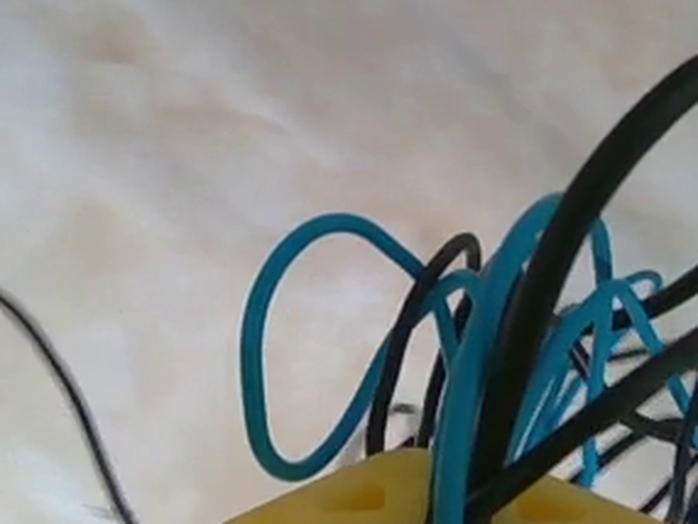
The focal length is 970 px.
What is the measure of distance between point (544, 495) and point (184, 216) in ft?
0.53

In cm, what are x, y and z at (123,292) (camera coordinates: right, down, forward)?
(-5.1, 0.7, 23.0)

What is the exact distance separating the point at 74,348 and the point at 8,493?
35 millimetres

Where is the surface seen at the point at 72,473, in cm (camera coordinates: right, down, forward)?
(-6.3, 4.8, 23.4)

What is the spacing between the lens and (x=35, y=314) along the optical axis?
224mm

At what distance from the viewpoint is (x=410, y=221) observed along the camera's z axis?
0.841 ft

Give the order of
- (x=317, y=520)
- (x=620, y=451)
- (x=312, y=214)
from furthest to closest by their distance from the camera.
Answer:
(x=620, y=451) → (x=312, y=214) → (x=317, y=520)

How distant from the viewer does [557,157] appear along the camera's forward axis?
27.1 cm

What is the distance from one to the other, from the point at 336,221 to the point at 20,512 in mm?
98

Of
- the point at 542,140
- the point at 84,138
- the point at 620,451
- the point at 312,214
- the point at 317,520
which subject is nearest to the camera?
the point at 317,520

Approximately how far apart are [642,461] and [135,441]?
15.9 centimetres

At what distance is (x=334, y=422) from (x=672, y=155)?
0.426 ft

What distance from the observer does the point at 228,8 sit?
0.23m

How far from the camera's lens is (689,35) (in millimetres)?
282

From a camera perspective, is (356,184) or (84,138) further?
(356,184)

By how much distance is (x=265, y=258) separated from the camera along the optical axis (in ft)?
0.80

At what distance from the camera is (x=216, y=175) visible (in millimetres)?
233

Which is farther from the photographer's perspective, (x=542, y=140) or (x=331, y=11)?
(x=542, y=140)

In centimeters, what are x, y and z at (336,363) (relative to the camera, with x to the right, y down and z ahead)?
(-0.3, 2.6, 25.6)

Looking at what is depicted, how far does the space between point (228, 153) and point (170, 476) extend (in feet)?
0.26

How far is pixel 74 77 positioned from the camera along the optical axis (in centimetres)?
21.6

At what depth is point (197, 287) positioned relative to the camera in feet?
0.78

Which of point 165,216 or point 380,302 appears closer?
point 165,216
